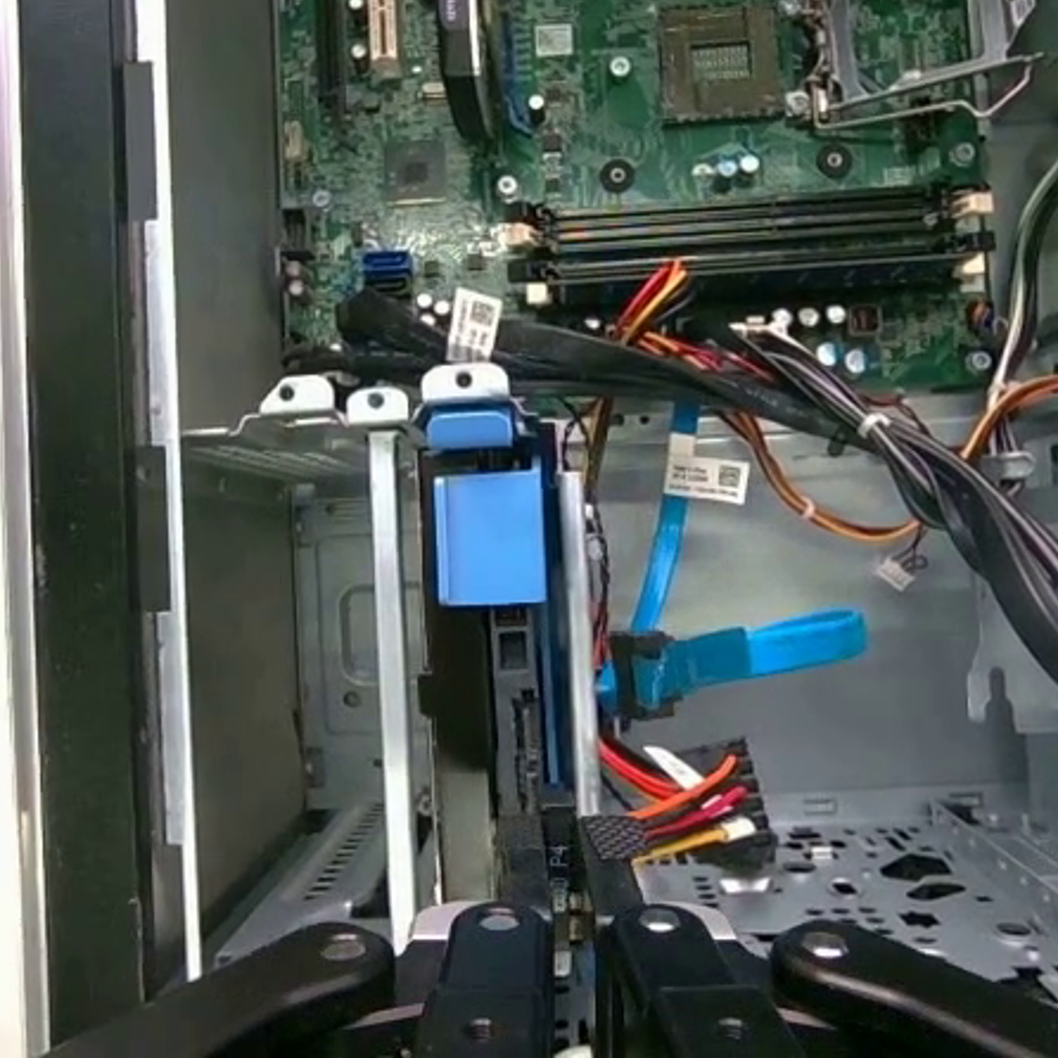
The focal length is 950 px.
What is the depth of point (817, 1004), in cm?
10.2
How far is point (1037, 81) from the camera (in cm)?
30.1
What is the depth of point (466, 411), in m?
0.187
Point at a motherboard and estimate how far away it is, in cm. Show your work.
Pixel: (537, 110)
Edge pixels: (283, 154), (980, 154)
Span in pixels = 980 − 283 = 697 px
True span ≈ 24.1 cm
Distance from the camera = focal length × true span ÷ span in pixels = 950 × 24.1 ÷ 697 = 32.8 cm
